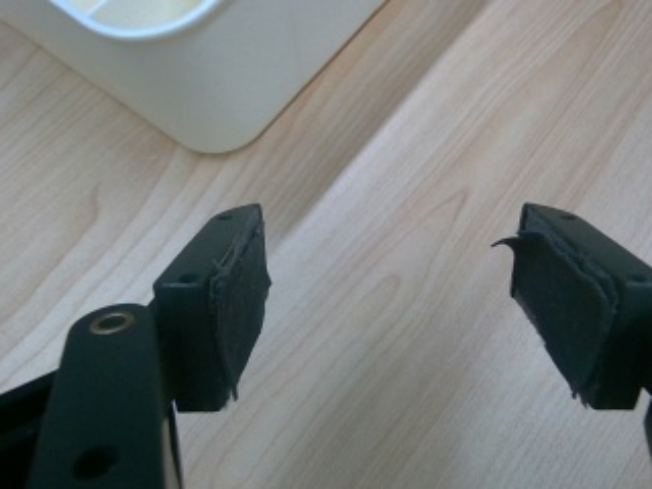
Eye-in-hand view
What's the z-distance of the spot at pixel 298,147 from the camera in mm? Use a full sentence. Answer: In camera coordinates, the spot at pixel 298,147 has a depth of 203 millimeters.
How much distance lies between the spot at pixel 526,388 and the spot at pixel 300,245, point to point in mm? Use a full sentence. Answer: The direct distance between the spot at pixel 526,388 and the spot at pixel 300,245 works out to 103 millimeters.
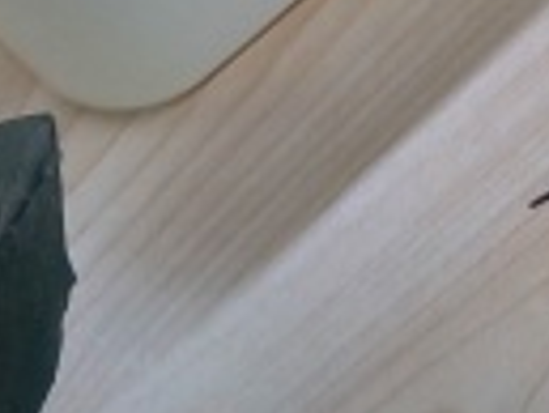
What's the z-distance of the spot at pixel 210,402 from the camera in mm? Use a full sentence. Answer: In camera coordinates, the spot at pixel 210,402 has a depth of 177 millimeters.
How much distance lies between the spot at pixel 402,406 and the spot at pixel 474,23, point to point in mm? Use a full sentence. Answer: The direct distance between the spot at pixel 402,406 and the spot at pixel 474,23 works out to 91 millimeters.
